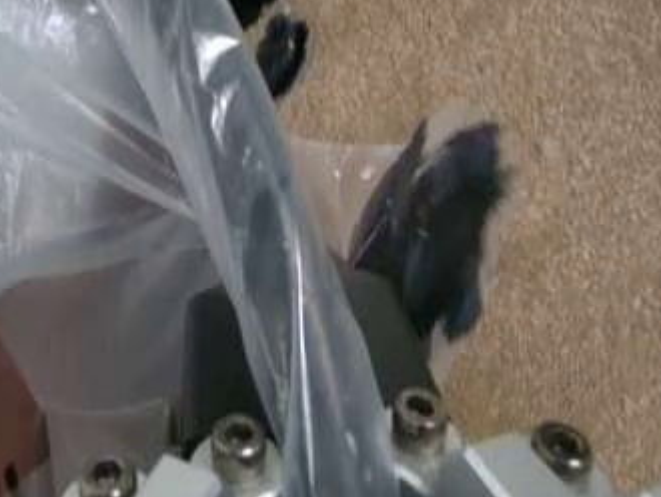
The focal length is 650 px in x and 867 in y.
Of point [639, 397] and point [489, 9], nearest the camera position is point [639, 397].
The distance between the camera and point [639, 465] comes out to 37.4 cm.
Taking depth into account, point [549, 187] and point [545, 7] are 9.2 cm apart.
Point [545, 7] has a depth from the camera of 44.9 cm.
